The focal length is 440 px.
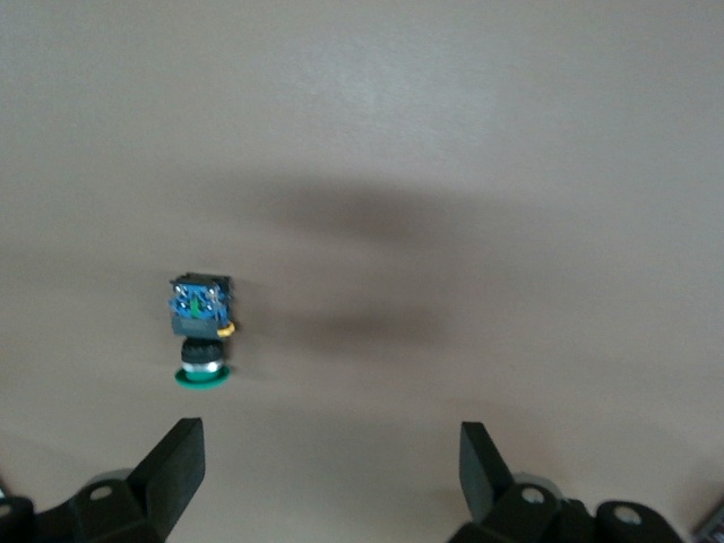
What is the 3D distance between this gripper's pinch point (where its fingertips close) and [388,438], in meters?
0.20

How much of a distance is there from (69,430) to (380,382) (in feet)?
0.87

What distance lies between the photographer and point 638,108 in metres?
0.27

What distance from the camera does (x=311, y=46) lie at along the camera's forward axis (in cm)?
27.4

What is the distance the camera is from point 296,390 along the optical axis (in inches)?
13.51

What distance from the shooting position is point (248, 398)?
34.8 cm

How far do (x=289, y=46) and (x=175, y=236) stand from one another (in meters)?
0.15

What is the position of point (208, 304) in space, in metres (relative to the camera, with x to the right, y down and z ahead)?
(-0.107, 0.022, 0.300)

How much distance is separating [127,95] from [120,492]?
0.27 metres

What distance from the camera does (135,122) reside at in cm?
29.2

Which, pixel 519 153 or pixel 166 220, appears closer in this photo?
pixel 519 153

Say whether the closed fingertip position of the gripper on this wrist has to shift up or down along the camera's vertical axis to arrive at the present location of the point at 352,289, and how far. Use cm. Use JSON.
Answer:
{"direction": "up", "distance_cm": 4.8}

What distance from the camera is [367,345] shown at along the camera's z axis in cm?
32.9

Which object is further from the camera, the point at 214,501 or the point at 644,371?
the point at 214,501

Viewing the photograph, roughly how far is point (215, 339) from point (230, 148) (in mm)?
134

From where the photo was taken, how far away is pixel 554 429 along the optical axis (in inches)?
13.45

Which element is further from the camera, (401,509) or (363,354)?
(401,509)

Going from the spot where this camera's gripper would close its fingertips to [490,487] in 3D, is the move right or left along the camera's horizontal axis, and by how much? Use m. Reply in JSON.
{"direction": "right", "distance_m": 0.044}

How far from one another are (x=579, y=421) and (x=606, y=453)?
0.04 meters

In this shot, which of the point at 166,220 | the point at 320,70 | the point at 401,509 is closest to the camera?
the point at 320,70

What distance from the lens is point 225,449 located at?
36.3 centimetres

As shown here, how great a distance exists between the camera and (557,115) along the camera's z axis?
0.28 metres

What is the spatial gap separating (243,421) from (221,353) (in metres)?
0.07

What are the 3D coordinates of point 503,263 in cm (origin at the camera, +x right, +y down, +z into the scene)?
(9.7, -0.7, 30.6)

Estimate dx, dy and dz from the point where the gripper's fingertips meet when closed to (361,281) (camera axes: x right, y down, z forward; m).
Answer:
(0.008, -0.054, 0.151)

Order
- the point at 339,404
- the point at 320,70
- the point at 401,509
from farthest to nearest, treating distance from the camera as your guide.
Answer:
the point at 401,509 → the point at 339,404 → the point at 320,70

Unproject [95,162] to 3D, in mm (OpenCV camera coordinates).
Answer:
(-186, -77, 300)
